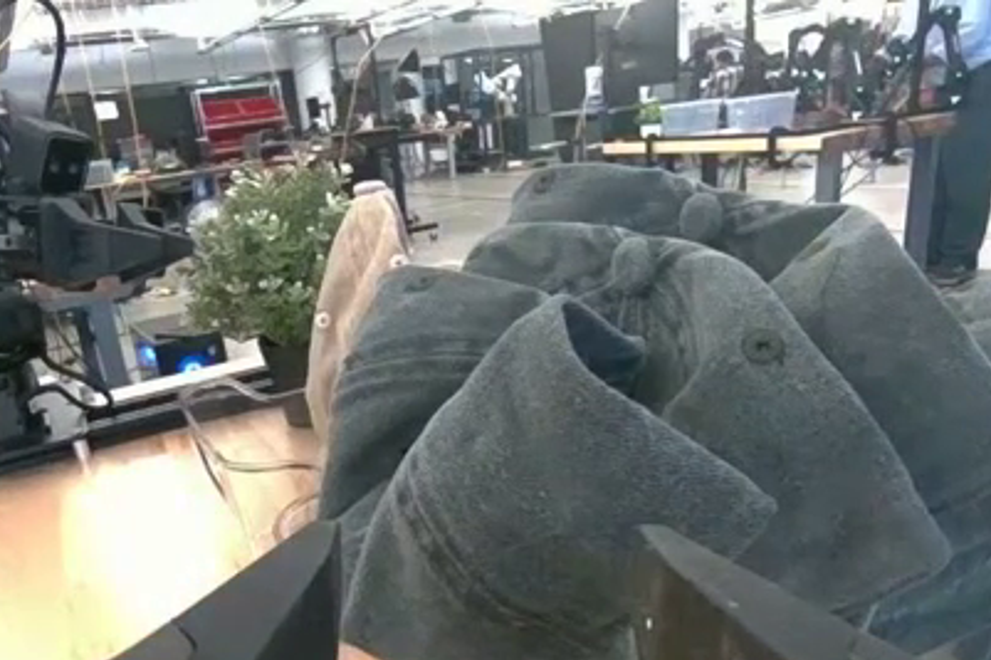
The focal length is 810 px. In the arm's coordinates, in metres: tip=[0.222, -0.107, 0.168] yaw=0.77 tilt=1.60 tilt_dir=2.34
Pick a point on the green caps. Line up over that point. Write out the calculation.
Green caps: at (661, 470)
Spot straight below the gripper: below the image
Error right in the image ≈ 0.037 m
Error up in the image ≈ 0.049 m
Image right, in the arm's axes = (cos(yaw), sin(yaw)) = (cos(0.77), sin(0.77)) = (0.718, 0.696)
Image up, in the arm's axes = (-sin(yaw), cos(yaw)) = (-0.696, 0.718)
Move = error right * image right + error up * image up = 0.037 * (0.718, 0.696) + 0.049 * (-0.696, 0.718) = (-0.008, 0.061) m
Target = tip + move = (0.222, -0.107) + (-0.008, 0.061) = (0.214, -0.046) m
Distance to move = sqrt((-0.008)^2 + 0.061^2) = 0.062 m
Lined up before the move (within 0.02 m)? 0.062 >= 0.02, so no
